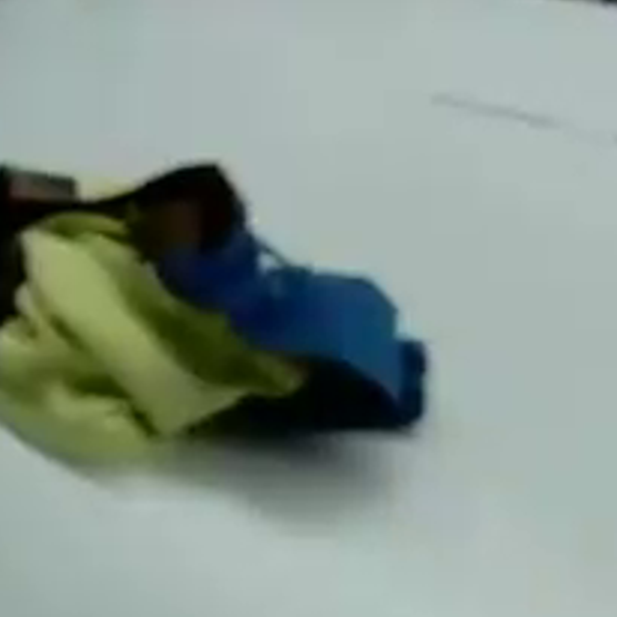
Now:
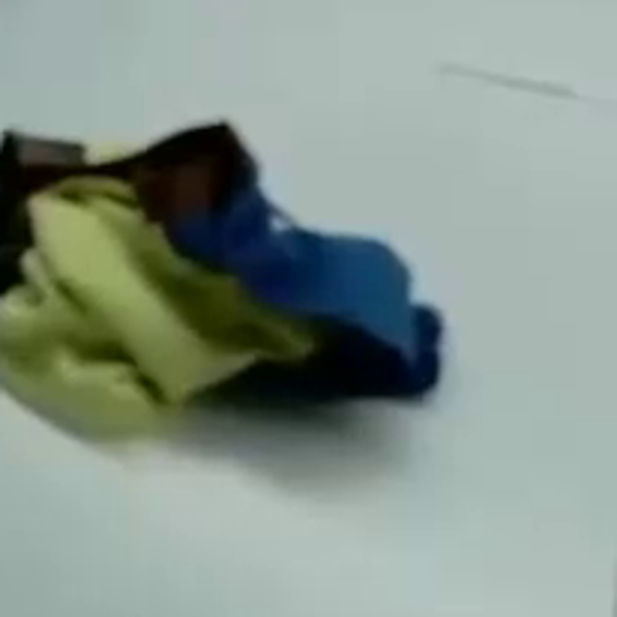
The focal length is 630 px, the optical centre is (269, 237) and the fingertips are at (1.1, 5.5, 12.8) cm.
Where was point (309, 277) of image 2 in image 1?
[296, 314]
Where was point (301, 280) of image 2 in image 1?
[288, 317]
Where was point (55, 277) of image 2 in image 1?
[48, 311]
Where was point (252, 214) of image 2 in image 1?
[242, 253]
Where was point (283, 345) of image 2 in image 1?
[271, 382]
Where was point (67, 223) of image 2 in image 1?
[59, 258]
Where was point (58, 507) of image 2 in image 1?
[51, 537]
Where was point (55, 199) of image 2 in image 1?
[47, 234]
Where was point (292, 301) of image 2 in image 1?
[279, 338]
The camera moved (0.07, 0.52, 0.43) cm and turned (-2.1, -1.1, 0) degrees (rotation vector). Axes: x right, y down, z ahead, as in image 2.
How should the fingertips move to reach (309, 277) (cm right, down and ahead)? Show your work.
Match in image 1: (296, 314)
Lens distortion: small
With the camera's turn undone = (296, 314) rotated by (2.1, 1.1, 0) degrees = (308, 291)
Parallax in y = 291 − 277 = 14 px
Pixels from centre = 291 − 237 = 54 px
Depth = (focal length × move down − pixels from centre × move ahead) / parallax = (630 × 0.52 − 54 × 0.43) / 14 = (327.6 − 23.22) / 14 = 304.38 / 14 = 21.7 cm
Right of the camera = (x − centre x) × depth / focal length = (309 − 269) × 21.7 / 630 = 1.4 cm
Down from the camera = (y − centre y) × depth / focal length = (277 − 237) × 21.7 / 630 = 1.4 cm
From the fingertips = (right, down, depth) − fingertips = (1.4, 1.4, 21.7) − (1.1, 5.5, 12.8) = (0.3, -4.1, 8.9) cm
Between the fingers? no
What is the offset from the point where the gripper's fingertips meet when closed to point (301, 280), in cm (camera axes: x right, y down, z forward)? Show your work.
Match in image 1: (288, 317)
Lens distortion: small
With the camera's turn undone = (288, 317) rotated by (2.1, 1.1, 0) degrees = (300, 294)
Parallax in y = 294 − 280 = 14 px
Pixels from centre = 294 − 237 = 57 px
Depth = (focal length × move down − pixels from centre × move ahead) / parallax = (630 × 0.52 − 57 × 0.43) / 14 = (327.6 − 24.51) / 14 = 303.09 / 14 = 21.6 cm
Right of the camera = (x − centre x) × depth / focal length = (301 − 269) × 21.6 / 630 = 1.1 cm
Down from the camera = (y − centre y) × depth / focal length = (280 − 237) × 21.6 / 630 = 1.5 cm
From the fingertips = (right, down, depth) − fingertips = (1.1, 1.5, 21.6) − (1.1, 5.5, 12.8) = (0.0, -4.0, 8.8) cm
Between the fingers? no
